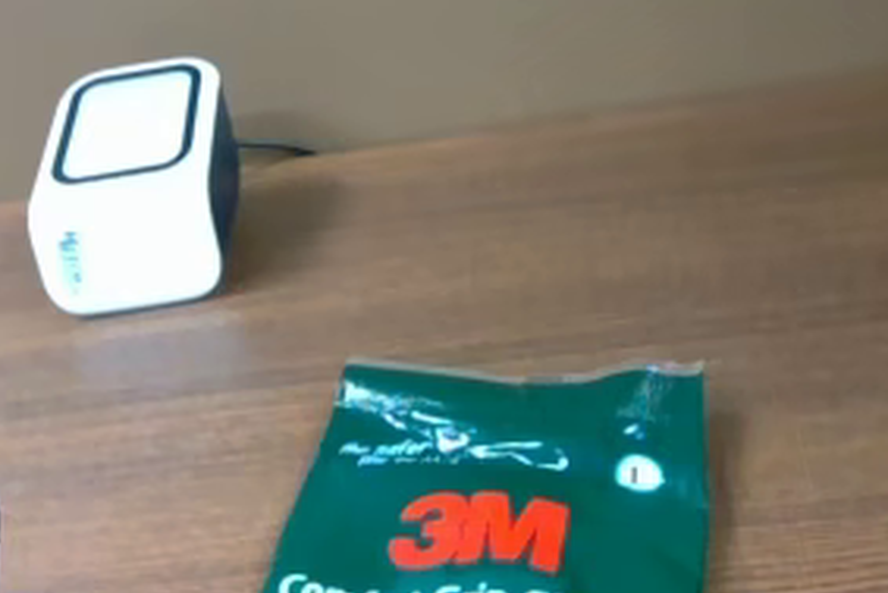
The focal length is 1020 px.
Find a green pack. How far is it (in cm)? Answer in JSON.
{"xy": [484, 578], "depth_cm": 29.8}
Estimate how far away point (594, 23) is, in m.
0.613
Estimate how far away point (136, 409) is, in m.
0.430
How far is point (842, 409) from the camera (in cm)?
36.8
